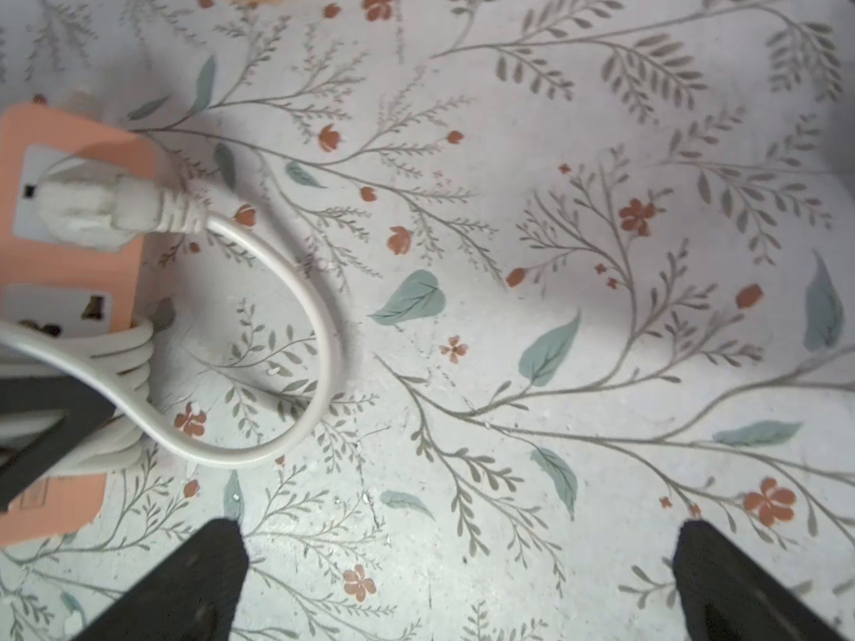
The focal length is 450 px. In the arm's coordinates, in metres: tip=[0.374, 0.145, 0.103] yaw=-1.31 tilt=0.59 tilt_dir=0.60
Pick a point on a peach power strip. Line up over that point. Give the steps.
Peach power strip: at (65, 288)
Going straight down, the gripper lands at: (511, 444)
Error right in the image: about -0.177 m
Error up in the image: about 0.059 m
Image right, in the arm's axes = (cos(yaw), sin(yaw)) = (cos(-1.31), sin(-1.31)) = (0.258, -0.966)
Image up, in the arm's axes = (-sin(yaw), cos(yaw)) = (0.966, 0.258)
Move = error right * image right + error up * image up = -0.177 * (0.258, -0.966) + 0.059 * (0.966, 0.258) = (0.011, 0.186) m
New position = tip + move = (0.374, 0.145) + (0.011, 0.186) = (0.385, 0.331) m
Distance to move = sqrt(0.011^2 + 0.186^2) = 0.186 m
Lined up before moving (within 0.02 m)? 0.186 >= 0.02, so no
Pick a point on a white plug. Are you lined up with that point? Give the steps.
White plug: at (96, 206)
Going straight down, the gripper lands at: (511, 444)
Error right in the image: about -0.158 m
Error up in the image: about 0.088 m
Image right, in the arm's axes = (cos(yaw), sin(yaw)) = (cos(-1.31), sin(-1.31)) = (0.258, -0.966)
Image up, in the arm's axes = (-sin(yaw), cos(yaw)) = (0.966, 0.258)
Move = error right * image right + error up * image up = -0.158 * (0.258, -0.966) + 0.088 * (0.966, 0.258) = (0.044, 0.175) m
New position = tip + move = (0.374, 0.145) + (0.044, 0.175) = (0.418, 0.320) m
Distance to move = sqrt(0.044^2 + 0.175^2) = 0.180 m
Lined up (within 0.02 m)? 0.180 >= 0.02, so no
